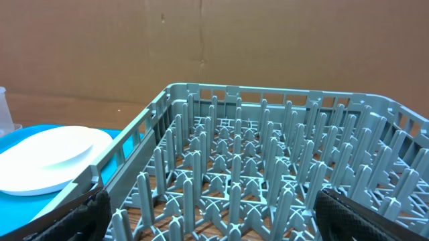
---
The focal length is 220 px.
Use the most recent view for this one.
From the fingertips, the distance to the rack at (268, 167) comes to 28 cm.
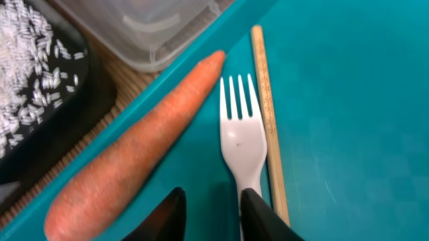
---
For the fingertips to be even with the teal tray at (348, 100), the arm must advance 5 cm.
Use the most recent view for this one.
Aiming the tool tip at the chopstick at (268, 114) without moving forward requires 3 cm to the right and 2 cm up.
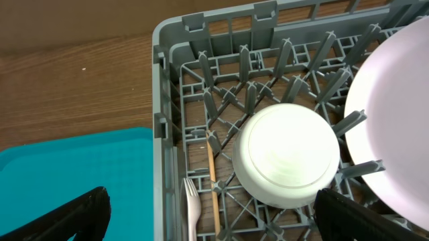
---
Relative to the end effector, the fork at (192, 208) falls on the left.
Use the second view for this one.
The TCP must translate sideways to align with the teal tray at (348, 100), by 8 cm to the right.
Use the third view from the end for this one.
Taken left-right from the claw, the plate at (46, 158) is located 25 cm to the left.
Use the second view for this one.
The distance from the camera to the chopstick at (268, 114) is 13 cm.
